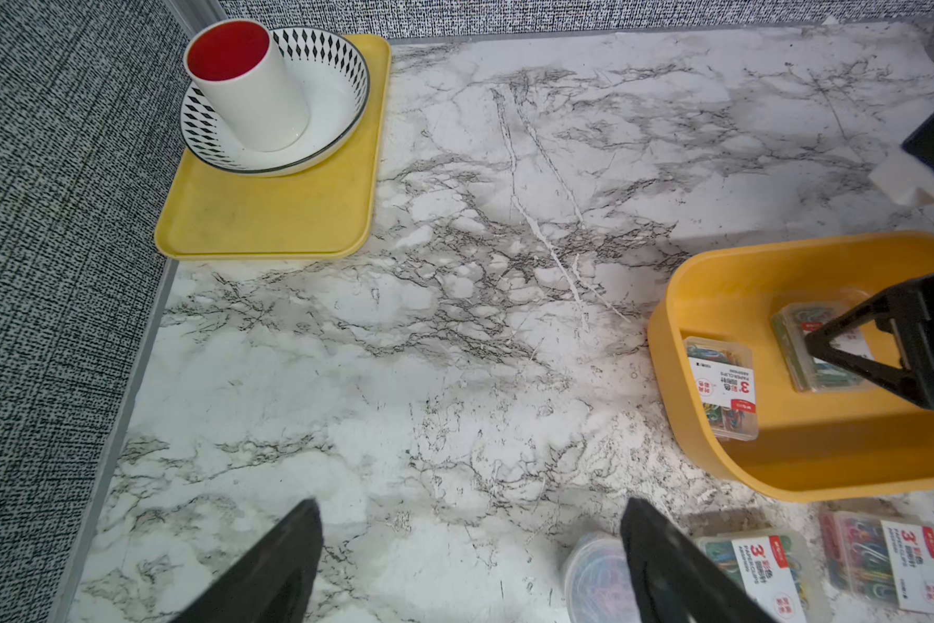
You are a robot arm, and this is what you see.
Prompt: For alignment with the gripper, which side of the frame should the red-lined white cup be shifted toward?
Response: Right.

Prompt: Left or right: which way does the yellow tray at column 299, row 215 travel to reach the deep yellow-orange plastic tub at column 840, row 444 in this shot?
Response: Right.

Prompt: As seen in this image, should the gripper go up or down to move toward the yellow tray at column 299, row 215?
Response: Up.

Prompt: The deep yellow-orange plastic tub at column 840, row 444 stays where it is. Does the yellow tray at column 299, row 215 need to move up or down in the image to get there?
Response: Down.

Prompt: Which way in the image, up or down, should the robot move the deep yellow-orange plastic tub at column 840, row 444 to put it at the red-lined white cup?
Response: Up.

